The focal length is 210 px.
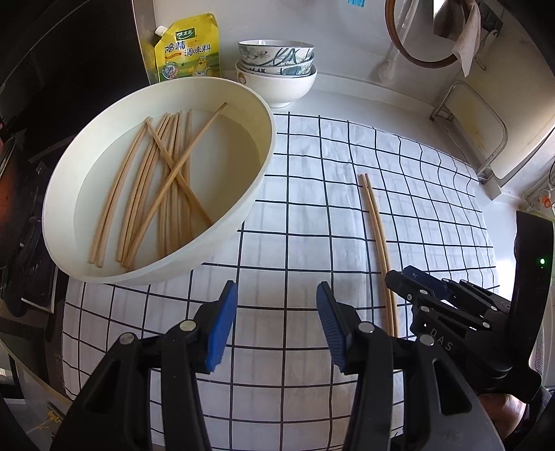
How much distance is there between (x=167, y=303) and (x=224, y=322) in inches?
5.17

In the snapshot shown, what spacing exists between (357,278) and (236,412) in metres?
0.186

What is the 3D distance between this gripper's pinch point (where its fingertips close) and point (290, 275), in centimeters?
8.0

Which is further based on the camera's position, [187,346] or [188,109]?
[188,109]

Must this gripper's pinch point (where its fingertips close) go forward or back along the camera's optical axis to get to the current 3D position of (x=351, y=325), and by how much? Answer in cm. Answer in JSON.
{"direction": "back", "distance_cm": 5.3}

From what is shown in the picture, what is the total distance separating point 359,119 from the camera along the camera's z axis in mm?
347

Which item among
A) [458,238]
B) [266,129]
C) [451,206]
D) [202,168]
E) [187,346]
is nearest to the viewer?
[187,346]

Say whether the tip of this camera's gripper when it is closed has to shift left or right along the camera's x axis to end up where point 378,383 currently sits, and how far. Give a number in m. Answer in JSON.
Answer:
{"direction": "right", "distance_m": 0.031}

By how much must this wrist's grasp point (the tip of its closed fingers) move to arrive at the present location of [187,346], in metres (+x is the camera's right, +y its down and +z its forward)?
(-0.033, 0.008, -0.064)

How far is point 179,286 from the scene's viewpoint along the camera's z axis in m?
0.193

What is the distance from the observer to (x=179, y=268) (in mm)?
151

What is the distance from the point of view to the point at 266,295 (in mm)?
198

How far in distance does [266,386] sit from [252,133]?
0.285 meters

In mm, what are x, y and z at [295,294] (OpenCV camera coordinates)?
(17, 61, 201)

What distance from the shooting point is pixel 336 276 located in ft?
0.694

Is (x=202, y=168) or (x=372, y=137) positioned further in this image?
(x=372, y=137)

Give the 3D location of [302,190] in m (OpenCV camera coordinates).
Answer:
(0.030, -0.050, 0.253)

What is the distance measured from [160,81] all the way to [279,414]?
21.35 inches

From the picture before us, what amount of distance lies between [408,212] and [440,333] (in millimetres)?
212

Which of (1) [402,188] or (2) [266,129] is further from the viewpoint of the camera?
(1) [402,188]

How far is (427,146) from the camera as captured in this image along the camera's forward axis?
11.66 inches

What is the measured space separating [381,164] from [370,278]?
185 millimetres

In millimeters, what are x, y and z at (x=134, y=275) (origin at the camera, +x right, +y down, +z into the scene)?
(-94, 28, 115)

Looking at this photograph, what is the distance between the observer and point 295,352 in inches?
6.94

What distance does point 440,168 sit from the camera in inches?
11.66

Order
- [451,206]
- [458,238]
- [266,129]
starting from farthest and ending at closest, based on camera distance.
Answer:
[451,206]
[458,238]
[266,129]

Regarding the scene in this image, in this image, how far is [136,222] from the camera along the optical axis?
18.7cm
